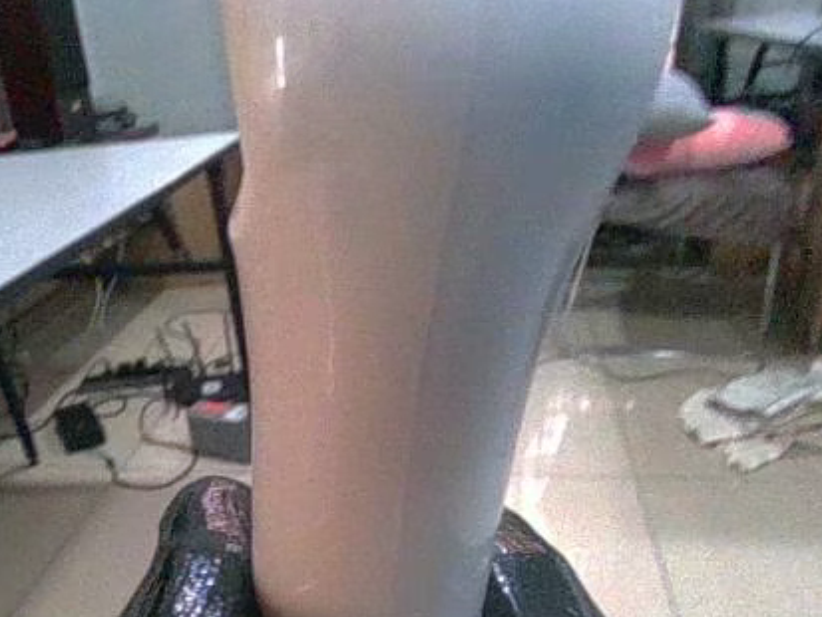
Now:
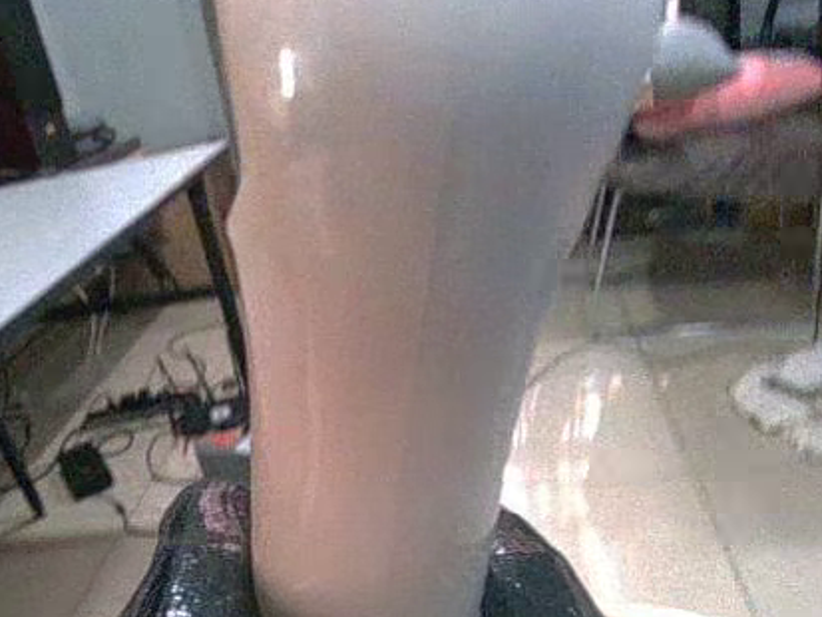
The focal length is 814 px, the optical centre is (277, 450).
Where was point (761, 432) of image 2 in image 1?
[698, 445]
